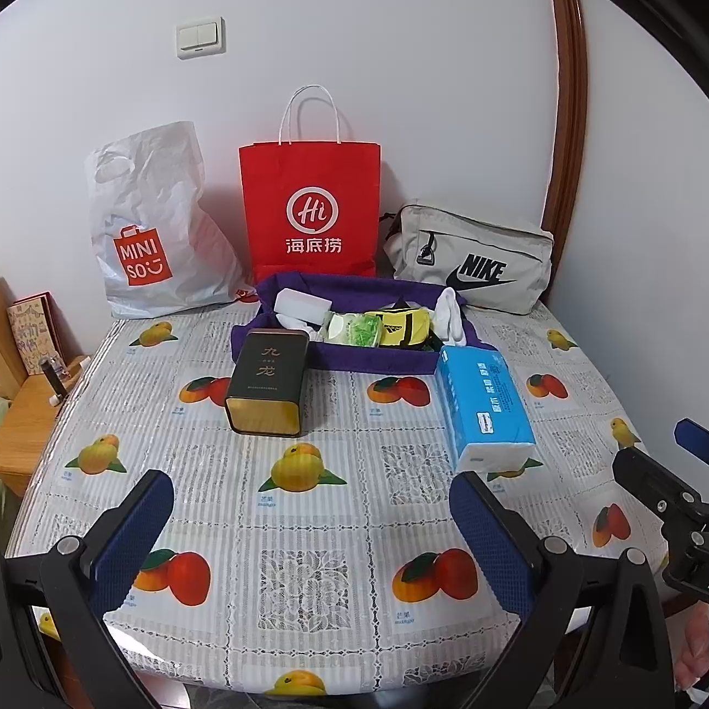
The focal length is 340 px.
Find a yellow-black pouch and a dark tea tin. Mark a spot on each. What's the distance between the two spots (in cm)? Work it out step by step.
Yellow-black pouch: pixel (405, 327), depth ≈ 47.5 cm
Dark tea tin: pixel (269, 381), depth ≈ 35.2 cm
Gap across the image ≈ 19.7 cm
Depth gap = 47.5 − 35.2 = 12.3 cm
Straight-line distance = √(gap across the image² + depth gap²) = √(19.7² + 12.3²) = 23.2 cm
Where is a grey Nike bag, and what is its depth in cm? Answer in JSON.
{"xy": [473, 261], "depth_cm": 53.9}
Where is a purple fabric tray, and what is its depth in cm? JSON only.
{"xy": [372, 362], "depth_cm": 44.3}
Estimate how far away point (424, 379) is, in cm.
44.6
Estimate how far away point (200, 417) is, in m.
0.398
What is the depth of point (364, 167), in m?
0.460
